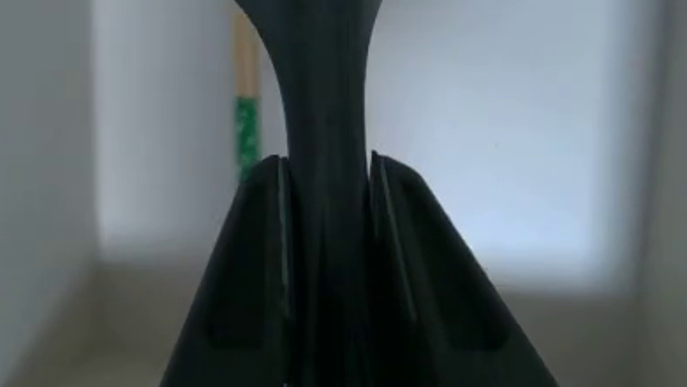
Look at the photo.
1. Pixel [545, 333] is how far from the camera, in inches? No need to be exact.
Around 14 inches
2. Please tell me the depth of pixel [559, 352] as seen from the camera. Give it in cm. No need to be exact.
Around 36 centimeters
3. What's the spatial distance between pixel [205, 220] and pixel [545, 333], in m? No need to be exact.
Around 0.22 meters
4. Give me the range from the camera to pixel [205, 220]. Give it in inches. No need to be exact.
Around 15 inches
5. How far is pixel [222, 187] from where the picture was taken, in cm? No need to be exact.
Around 37 centimeters
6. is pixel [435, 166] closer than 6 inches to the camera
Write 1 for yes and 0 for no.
0
